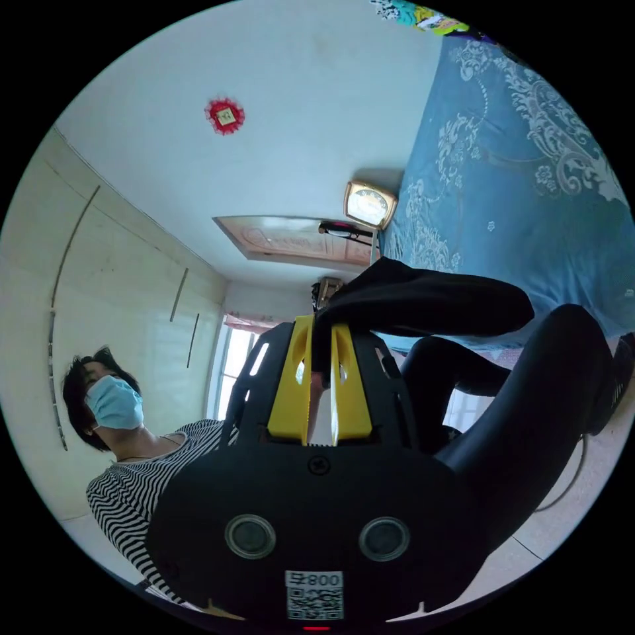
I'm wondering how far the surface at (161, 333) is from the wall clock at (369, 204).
3.83 m.

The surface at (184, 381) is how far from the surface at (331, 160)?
4.72 m.

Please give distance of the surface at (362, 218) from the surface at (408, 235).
0.76 m.

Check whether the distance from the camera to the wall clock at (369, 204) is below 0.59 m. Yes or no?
No.

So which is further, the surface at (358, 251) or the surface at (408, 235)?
The surface at (358, 251).

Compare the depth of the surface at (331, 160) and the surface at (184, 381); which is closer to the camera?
The surface at (331, 160).

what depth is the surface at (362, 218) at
1.59 m.

